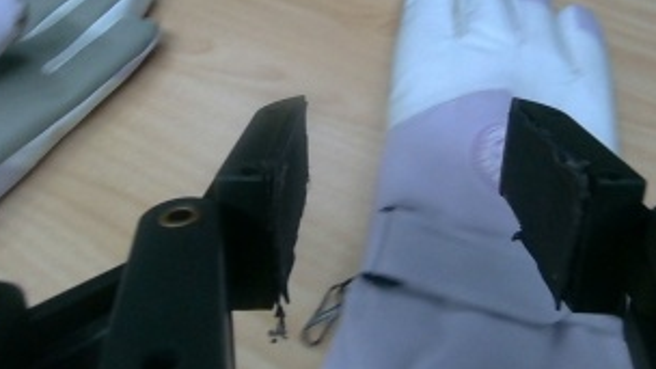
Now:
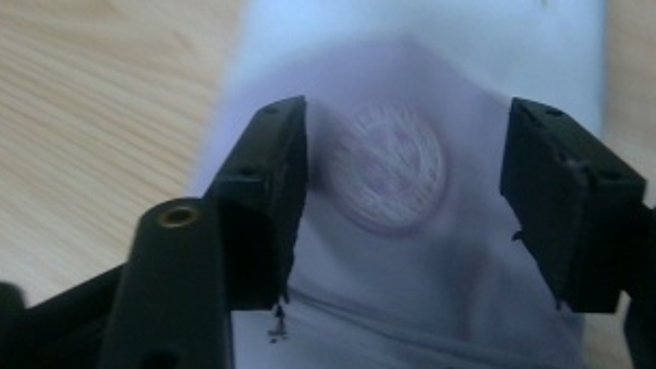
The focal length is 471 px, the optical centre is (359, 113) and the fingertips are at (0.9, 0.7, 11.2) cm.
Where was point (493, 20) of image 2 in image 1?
[548, 81]
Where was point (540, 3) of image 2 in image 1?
[574, 73]
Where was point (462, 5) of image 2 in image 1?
[531, 72]
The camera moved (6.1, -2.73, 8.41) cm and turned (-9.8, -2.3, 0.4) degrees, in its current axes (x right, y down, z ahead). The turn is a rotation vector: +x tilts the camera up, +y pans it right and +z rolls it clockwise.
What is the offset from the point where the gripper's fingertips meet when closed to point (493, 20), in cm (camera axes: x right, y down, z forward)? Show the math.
Same point in image 1: (548, 81)
Lens distortion: small
With the camera's turn undone = (548, 81) rotated by (9.8, 2.3, -0.4) degrees = (575, -4)
Parallax in x = 575 - 493 = 82 px
Pixels from centre = 575 - 359 = 216 px
Depth = (focal length * move right - pixels from centre * move ahead) / parallax = (471 * 6.1 - 216 * 8.41) / 82 = (2873.1 - 1816.56) / 82 = 1056.54 / 82 = 12.9 cm
Right of the camera = (x - centre x) * depth / focal length = (493 - 359) * 12.9 / 471 = 3.7 cm
Down from the camera = (y - centre y) * depth / focal length = (20 - 113) * 12.9 / 471 = -2.5 cm
Offset = (right, down, depth) - fingertips = (3.7, -2.5, 12.9) - (0.9, 0.7, 11.2) = (2.8, -3.2, 1.7) cm
Would the fingertips close on that exact spot? no
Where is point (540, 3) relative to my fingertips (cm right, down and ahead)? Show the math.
Same point in image 1: (574, 73)
Lens distortion: small
With the camera's turn undone = (574, 73) rotated by (9.8, 2.3, -0.4) degrees = (604, -13)
Parallax in x = 604 - 540 = 64 px
Pixels from centre = 604 - 359 = 245 px
Depth = (focal length * move right - pixels from centre * move ahead) / parallax = (471 * 6.1 - 245 * 8.41) / 64 = (2873.1 - 2060.45) / 64 = 812.65 / 64 = 12.7 cm
Right of the camera = (x - centre x) * depth / focal length = (540 - 359) * 12.7 / 471 = 4.9 cm
Down from the camera = (y - centre y) * depth / focal length = (3 - 113) * 12.7 / 471 = -3.0 cm
Offset = (right, down, depth) - fingertips = (4.9, -3.0, 12.7) - (0.9, 0.7, 11.2) = (4.0, -3.7, 1.5) cm
Would the fingertips close on that exact spot? no
